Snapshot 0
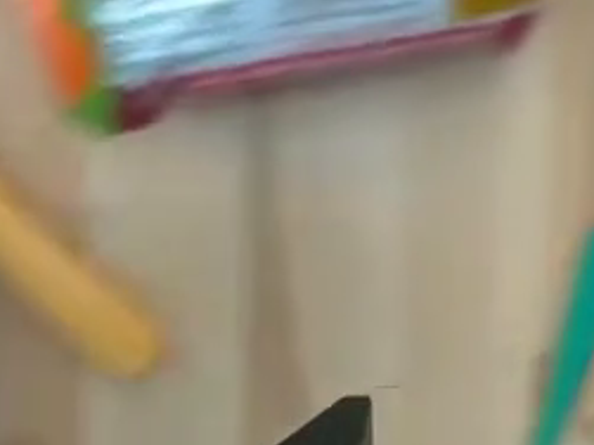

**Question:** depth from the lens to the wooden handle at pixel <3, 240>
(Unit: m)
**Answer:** around 0.224 m

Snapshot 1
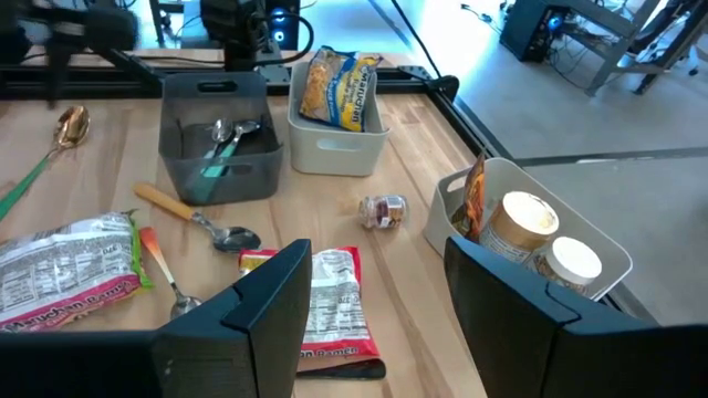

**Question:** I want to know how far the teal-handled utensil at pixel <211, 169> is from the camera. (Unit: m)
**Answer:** around 0.408 m

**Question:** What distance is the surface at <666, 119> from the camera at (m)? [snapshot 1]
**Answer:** around 2.801 m

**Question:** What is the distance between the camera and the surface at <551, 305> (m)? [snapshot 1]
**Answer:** around 0.068 m

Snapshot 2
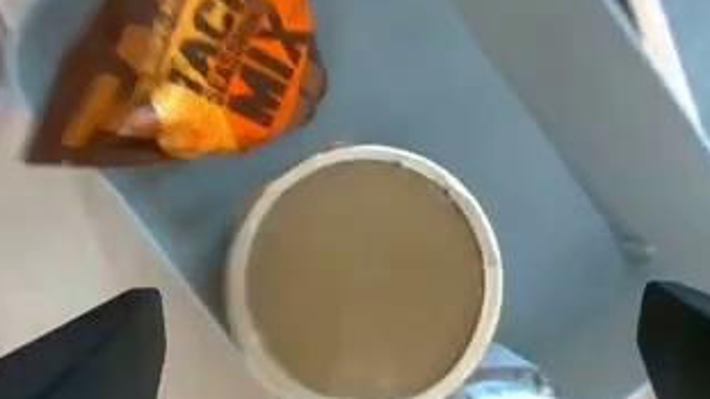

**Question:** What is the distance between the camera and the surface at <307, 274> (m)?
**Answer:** around 0.154 m

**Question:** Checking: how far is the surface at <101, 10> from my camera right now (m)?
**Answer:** around 0.148 m

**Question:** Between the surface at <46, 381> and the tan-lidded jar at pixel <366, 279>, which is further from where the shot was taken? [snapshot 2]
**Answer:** the tan-lidded jar at pixel <366, 279>

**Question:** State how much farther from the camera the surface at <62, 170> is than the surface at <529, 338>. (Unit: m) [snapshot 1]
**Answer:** around 0.380 m

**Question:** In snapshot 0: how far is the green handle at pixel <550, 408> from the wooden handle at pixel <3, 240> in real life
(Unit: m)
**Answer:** around 0.168 m

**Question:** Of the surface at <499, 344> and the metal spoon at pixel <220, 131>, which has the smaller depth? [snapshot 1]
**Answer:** the surface at <499, 344>

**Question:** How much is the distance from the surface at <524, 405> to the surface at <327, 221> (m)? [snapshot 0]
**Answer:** around 0.086 m

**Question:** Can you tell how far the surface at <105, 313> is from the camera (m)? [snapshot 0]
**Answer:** around 0.221 m

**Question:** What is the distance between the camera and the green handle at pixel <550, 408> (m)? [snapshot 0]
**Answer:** around 0.234 m

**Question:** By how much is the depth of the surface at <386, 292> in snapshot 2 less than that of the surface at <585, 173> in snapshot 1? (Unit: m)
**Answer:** 1.971 m

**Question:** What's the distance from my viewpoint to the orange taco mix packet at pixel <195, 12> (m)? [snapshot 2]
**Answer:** around 0.164 m

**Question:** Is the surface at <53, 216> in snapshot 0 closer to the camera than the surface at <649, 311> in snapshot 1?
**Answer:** yes

